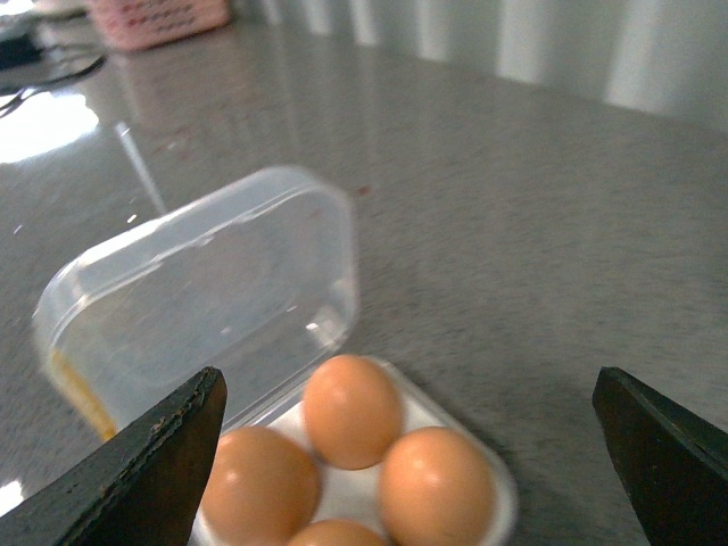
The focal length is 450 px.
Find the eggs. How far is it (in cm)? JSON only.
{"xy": [350, 407], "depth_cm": 18.0}
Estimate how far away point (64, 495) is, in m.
0.06
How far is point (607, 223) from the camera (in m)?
0.30
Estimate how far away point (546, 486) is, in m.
0.18
